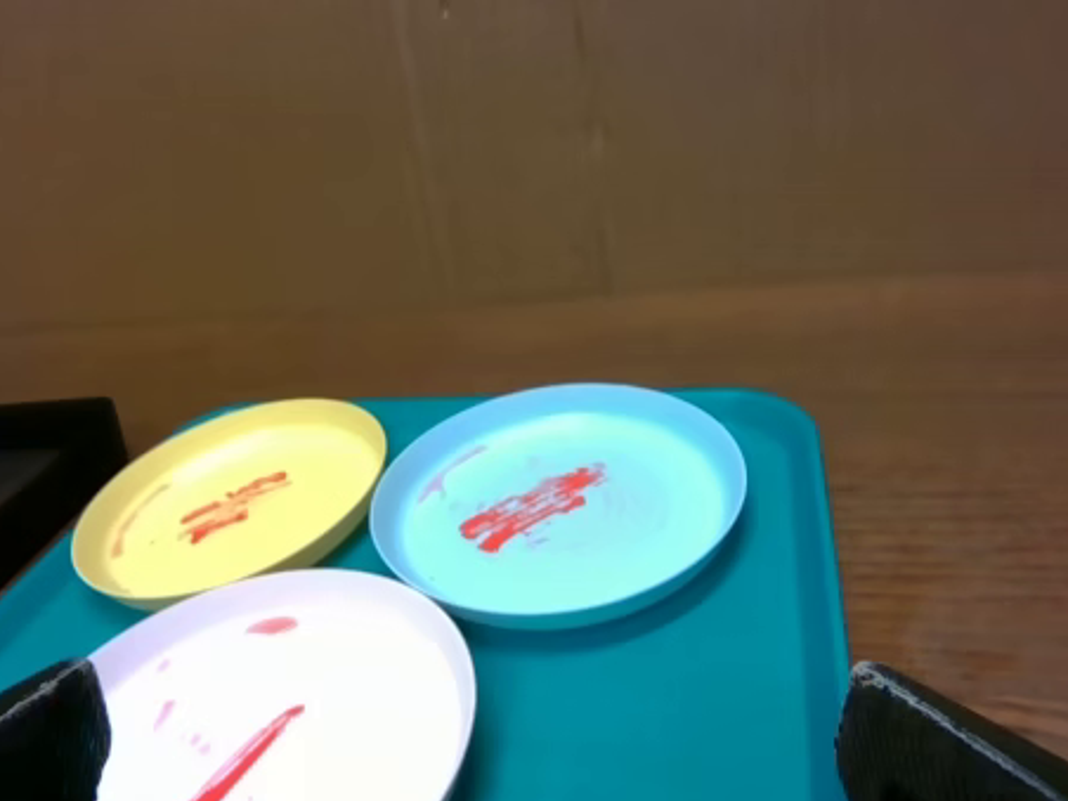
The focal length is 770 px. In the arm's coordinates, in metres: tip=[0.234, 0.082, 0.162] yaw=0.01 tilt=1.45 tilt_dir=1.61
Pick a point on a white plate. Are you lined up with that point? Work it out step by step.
White plate: pixel (289, 688)
Spot straight below the gripper: below the image
Error right in the image: about -0.112 m
Error up in the image: about 0.152 m
Image right, in the arm's axes = (cos(yaw), sin(yaw)) = (cos(0.01), sin(0.01)) = (1.000, 0.010)
Image up, in the arm's axes = (-sin(yaw), cos(yaw)) = (-0.010, 1.000)
Move = error right * image right + error up * image up = -0.112 * (1.000, 0.010) + 0.152 * (-0.010, 1.000) = (-0.114, 0.151) m
Target = tip + move = (0.234, 0.082) + (-0.114, 0.151) = (0.120, 0.233) m
Length of the move = sqrt((-0.114)^2 + 0.151^2) = 0.189 m
Lined up (within 0.02 m)? 0.189 >= 0.02, so no
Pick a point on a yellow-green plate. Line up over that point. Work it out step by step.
Yellow-green plate: pixel (235, 504)
Spot straight below the gripper: below the image
Error right in the image: about -0.183 m
Error up in the image: about 0.307 m
Image right, in the arm's axes = (cos(yaw), sin(yaw)) = (cos(0.01), sin(0.01)) = (1.000, 0.010)
Image up, in the arm's axes = (-sin(yaw), cos(yaw)) = (-0.010, 1.000)
Move = error right * image right + error up * image up = -0.183 * (1.000, 0.010) + 0.307 * (-0.010, 1.000) = (-0.186, 0.305) m
Target = tip + move = (0.234, 0.082) + (-0.186, 0.305) = (0.048, 0.387) m
Length of the move = sqrt((-0.186)^2 + 0.305^2) = 0.357 m
Already lined up (within 0.02 m)? 0.357 >= 0.02, so no
